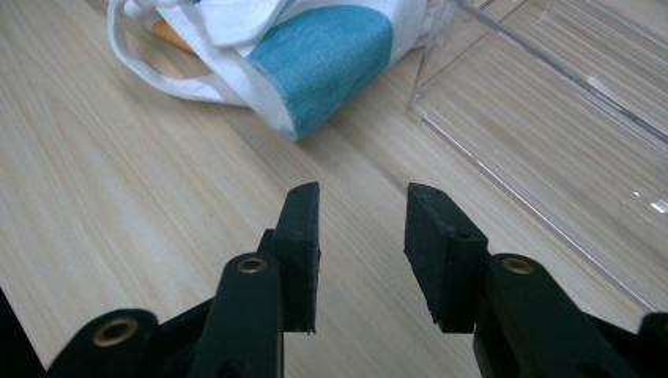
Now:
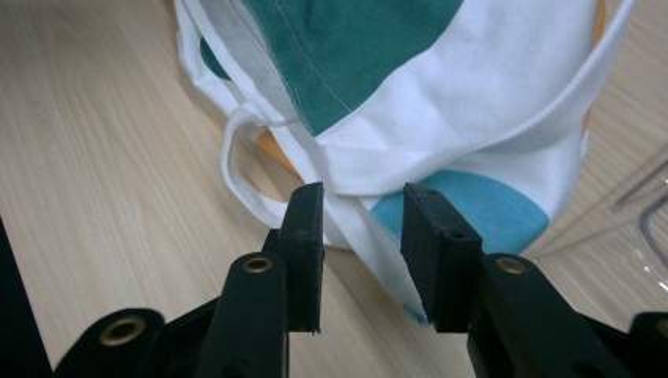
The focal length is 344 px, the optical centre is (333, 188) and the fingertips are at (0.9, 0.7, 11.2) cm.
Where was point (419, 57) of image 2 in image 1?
out of view
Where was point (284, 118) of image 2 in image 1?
out of view
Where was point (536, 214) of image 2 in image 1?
[379, 20]
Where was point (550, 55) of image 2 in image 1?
out of view
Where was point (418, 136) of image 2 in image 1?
out of view
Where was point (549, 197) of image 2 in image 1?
[390, 4]
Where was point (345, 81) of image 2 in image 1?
out of view
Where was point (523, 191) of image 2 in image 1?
[370, 5]
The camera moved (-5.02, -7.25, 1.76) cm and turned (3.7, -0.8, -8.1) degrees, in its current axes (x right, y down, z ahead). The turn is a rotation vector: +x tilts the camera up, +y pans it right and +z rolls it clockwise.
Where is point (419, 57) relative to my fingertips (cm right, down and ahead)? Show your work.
Match in image 1: out of view, so can't triangulate
Depth by eye ≈ 17.8 cm
Right of the camera = (x - centre x) · depth / focal length = (419 - 333) · 17.8 / 344 = 4.5 cm
Down from the camera = (y - centre y) · depth / focal length = (57 - 188) · 17.8 / 344 = -6.8 cm
From the fingertips = (right, down, depth) - fingertips = (4.5, -6.8, 17.8) - (0.9, 0.7, 11.2) = (3.6, -7.5, 6.6) cm
If I closed now, would that point be between the fingertips? no
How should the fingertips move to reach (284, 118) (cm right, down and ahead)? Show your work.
Match in image 1: out of view, so can't triangulate
Depth by eye ≈ 18.9 cm
Right of the camera = (x - centre x) · depth / focal length = (284 - 333) · 18.9 / 344 = -2.7 cm
Down from the camera = (y - centre y) · depth / focal length = (118 - 188) · 18.9 / 344 = -3.8 cm
From the fingertips = (right, down, depth) - fingertips = (-2.7, -3.8, 18.9) - (0.9, 0.7, 11.2) = (-3.6, -4.5, 7.7) cm
If I closed now, would that point be between the fingertips? no
